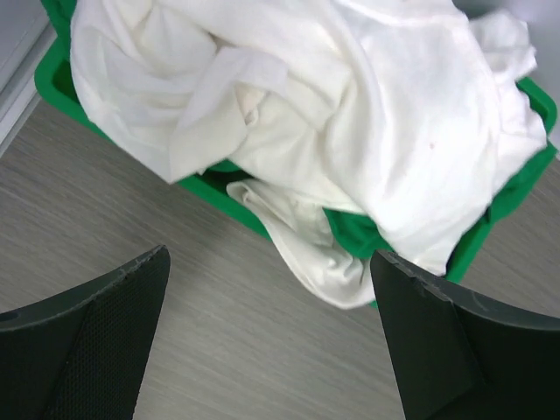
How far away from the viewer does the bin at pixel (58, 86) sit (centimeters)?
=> 23.6 cm.
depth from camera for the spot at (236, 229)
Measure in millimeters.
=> 328 mm.
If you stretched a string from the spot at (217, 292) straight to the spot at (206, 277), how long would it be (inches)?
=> 0.7 in.
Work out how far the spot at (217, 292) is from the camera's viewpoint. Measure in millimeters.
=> 329 mm.
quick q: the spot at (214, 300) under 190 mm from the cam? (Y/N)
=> N.
